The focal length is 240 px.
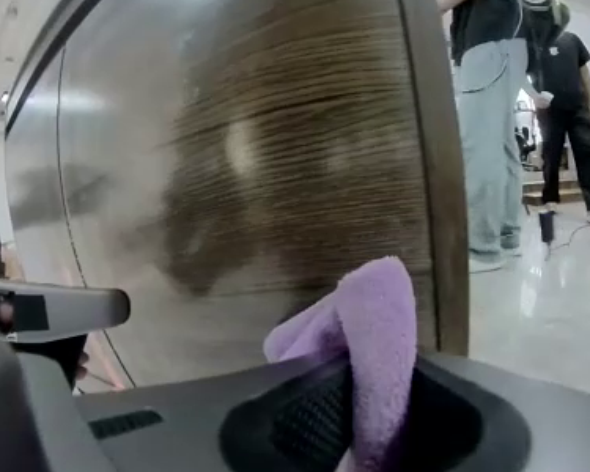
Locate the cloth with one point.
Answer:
(381, 307)

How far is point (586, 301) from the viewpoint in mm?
348

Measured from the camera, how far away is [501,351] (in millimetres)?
392

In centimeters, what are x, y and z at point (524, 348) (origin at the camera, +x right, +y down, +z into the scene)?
(52.2, 29.0, 36.0)

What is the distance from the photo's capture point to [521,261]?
27.81 inches

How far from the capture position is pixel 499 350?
40.0 cm

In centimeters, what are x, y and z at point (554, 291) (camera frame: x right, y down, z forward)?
(81.7, 20.2, 45.8)

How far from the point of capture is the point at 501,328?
457 millimetres

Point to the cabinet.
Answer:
[249, 126]

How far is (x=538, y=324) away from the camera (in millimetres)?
392

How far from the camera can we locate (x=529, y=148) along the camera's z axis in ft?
7.535

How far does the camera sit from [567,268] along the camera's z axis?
519mm
